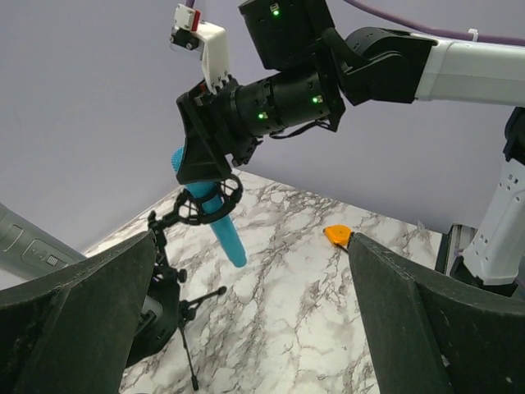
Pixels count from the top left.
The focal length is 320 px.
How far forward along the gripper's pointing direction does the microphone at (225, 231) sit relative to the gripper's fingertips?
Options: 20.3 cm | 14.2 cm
20.3 cm
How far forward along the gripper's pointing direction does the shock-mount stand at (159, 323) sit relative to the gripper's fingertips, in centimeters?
1.6 cm
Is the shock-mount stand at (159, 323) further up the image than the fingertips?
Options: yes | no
no
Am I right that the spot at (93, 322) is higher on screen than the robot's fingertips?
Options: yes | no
no
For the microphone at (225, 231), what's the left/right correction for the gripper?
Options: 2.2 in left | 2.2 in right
2.2 in left
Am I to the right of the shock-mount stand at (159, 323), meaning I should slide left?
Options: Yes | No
Yes
